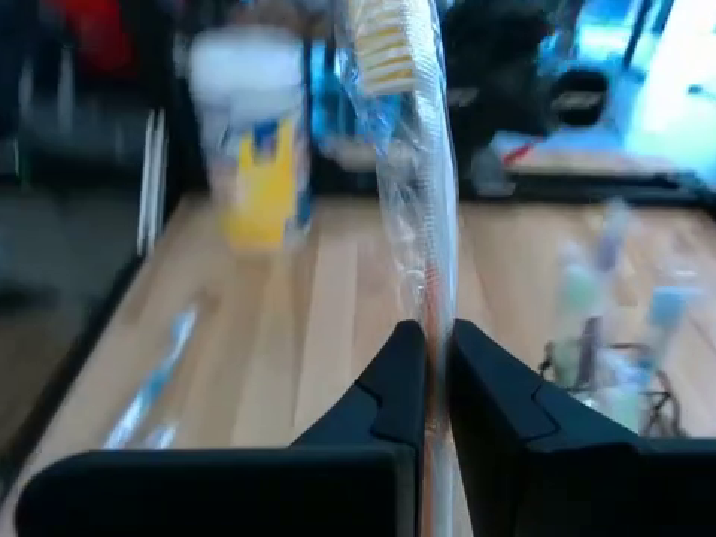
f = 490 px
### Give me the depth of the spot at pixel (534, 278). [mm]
531 millimeters from the camera.

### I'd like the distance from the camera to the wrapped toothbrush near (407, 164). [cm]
It's 10.0 centimeters away.

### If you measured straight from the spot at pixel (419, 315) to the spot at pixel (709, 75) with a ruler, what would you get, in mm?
~4547 millimeters

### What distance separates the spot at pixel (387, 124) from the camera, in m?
Roughly 0.100 meters from the viewpoint.

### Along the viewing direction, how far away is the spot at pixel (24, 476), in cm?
That's 36.2 centimeters.

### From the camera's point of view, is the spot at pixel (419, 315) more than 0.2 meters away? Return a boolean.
False

